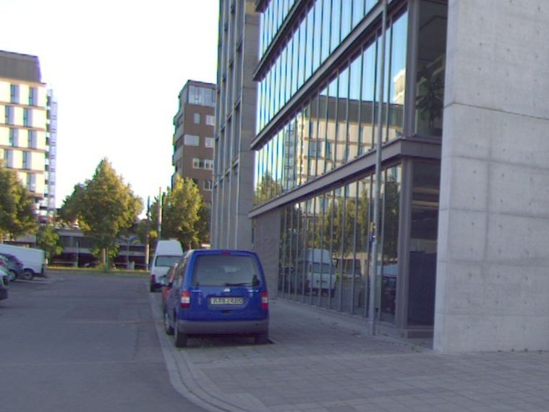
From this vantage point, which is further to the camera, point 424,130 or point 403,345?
point 424,130

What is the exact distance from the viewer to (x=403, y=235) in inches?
615

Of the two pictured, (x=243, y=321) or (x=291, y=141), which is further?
(x=291, y=141)

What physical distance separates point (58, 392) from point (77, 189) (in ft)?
232

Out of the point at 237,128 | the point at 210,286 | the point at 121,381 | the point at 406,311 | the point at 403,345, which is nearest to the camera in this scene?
the point at 121,381

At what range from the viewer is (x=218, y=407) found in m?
7.75

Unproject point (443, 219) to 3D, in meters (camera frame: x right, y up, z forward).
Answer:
(2.96, -0.20, 12.40)

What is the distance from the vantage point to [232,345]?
12.7m

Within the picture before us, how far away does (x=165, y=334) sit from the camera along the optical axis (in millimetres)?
15001

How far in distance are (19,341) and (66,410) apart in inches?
261

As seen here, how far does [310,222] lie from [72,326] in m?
9.45

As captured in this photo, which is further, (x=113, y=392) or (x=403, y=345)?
(x=403, y=345)

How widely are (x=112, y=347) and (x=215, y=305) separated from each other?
1867 mm

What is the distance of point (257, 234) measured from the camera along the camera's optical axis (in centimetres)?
3529

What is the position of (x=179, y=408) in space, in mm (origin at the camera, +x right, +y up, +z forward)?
(-995, -2045, 7686)

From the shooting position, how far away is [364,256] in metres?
17.8

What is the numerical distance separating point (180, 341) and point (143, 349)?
121 centimetres

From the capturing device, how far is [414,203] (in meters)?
18.5

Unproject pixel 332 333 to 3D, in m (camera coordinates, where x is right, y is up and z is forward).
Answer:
(1.15, -2.46, 14.33)

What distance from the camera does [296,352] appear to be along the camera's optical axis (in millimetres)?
11500

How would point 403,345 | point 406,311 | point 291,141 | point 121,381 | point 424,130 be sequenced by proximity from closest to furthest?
point 121,381 < point 403,345 < point 424,130 < point 406,311 < point 291,141

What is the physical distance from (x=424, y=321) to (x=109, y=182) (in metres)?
65.4

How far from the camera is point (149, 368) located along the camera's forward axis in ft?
34.1
